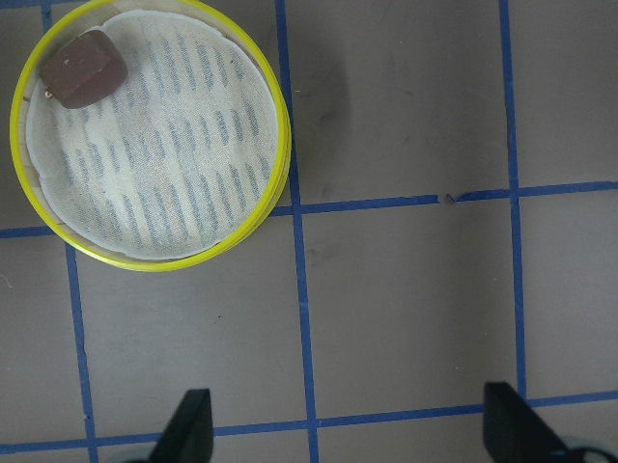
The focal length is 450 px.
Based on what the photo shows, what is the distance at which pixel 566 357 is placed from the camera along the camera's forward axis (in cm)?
50.0

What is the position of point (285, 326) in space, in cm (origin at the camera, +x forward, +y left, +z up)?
(48.8, 3.2, -10.7)

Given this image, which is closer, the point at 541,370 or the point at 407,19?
the point at 407,19

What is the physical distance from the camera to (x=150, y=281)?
48.0 cm

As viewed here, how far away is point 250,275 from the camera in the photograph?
1.584 feet

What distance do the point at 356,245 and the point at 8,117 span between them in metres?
0.391

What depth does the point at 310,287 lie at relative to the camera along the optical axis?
0.486 meters

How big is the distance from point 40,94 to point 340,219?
0.299 metres

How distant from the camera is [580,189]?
486mm

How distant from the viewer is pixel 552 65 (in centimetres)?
47.5

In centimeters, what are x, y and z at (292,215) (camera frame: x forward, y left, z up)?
(48.0, 2.4, 1.4)

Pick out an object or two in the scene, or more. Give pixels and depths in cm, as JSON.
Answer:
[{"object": "steamer", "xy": [150, 135], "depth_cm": 40.5}]

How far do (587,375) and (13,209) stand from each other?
2.152ft

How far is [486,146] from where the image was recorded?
1.574 ft

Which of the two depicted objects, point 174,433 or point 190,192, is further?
point 190,192

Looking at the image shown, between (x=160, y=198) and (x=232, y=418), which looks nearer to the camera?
(x=160, y=198)

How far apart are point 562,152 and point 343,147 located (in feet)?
0.781

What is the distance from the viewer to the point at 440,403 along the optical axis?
0.499m
